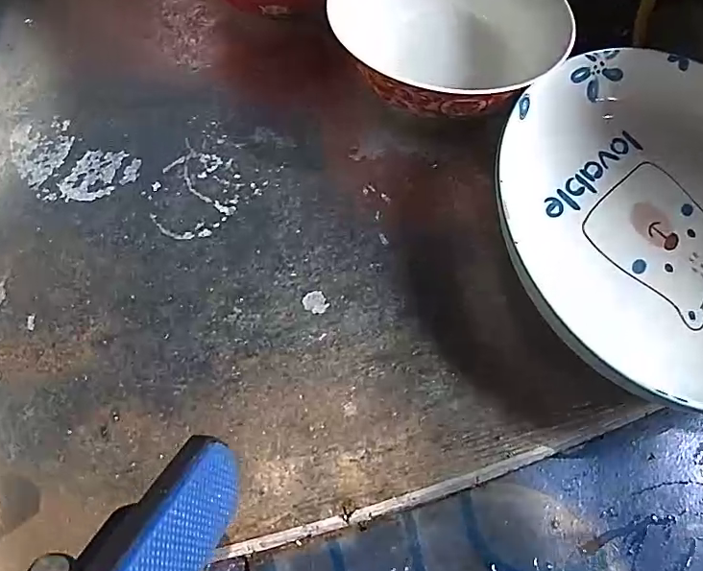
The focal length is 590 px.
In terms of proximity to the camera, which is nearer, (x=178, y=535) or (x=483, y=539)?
(x=178, y=535)

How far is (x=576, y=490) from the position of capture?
21.0cm

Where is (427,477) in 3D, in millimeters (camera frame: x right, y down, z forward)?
(26, 71, 208)

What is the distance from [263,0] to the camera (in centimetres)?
26.7

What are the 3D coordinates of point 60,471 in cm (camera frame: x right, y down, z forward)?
(-12.0, 7.2, 20.8)

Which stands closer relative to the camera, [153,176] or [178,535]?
[178,535]

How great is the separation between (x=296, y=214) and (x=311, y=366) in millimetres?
68

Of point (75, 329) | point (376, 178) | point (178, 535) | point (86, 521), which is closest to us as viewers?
point (178, 535)

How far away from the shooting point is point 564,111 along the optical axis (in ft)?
0.83

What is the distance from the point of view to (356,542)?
0.20 meters

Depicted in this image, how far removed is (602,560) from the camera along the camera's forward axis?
197 mm

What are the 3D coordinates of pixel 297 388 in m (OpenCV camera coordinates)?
(-0.021, 0.039, 0.223)

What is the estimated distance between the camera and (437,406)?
8.64 inches

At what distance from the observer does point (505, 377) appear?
0.735 ft

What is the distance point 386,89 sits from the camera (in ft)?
0.80

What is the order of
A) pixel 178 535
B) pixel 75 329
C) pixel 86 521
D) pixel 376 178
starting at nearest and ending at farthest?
1. pixel 178 535
2. pixel 86 521
3. pixel 75 329
4. pixel 376 178

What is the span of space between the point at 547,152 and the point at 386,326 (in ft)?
0.35

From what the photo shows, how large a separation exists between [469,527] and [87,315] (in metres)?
0.18

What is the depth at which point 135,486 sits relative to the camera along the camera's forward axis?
207 millimetres

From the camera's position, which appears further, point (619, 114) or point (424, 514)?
point (619, 114)

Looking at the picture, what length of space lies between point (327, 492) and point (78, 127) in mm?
215

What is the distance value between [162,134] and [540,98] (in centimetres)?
17.8

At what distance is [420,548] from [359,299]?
0.10 m
